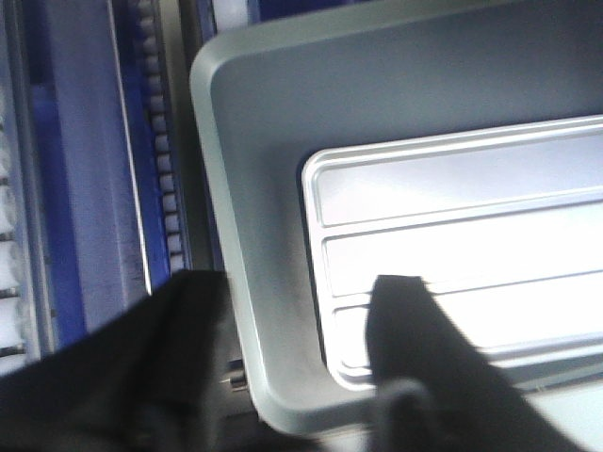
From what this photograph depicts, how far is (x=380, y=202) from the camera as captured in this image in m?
0.29

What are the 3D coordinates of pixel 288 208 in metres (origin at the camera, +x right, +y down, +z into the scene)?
(-0.001, 0.002, 0.288)

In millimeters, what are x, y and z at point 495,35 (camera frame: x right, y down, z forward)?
(128, -107, 294)

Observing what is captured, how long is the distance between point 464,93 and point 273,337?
19.4 cm

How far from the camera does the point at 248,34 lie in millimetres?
281

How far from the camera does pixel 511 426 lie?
62mm

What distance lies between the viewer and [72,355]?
74 millimetres

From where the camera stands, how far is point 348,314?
0.929 feet

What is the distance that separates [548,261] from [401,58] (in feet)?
0.51

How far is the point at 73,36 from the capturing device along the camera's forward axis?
0.887 ft

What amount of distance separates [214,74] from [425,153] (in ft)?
0.45

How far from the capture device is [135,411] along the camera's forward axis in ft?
0.22

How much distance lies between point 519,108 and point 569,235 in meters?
0.09

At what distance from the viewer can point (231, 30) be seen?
0.28m

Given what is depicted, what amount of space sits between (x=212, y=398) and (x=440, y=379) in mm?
39

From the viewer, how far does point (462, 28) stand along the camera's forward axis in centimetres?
29.3

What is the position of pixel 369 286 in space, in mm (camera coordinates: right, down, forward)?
(49, 50, 284)

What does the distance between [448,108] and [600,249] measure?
0.418 ft
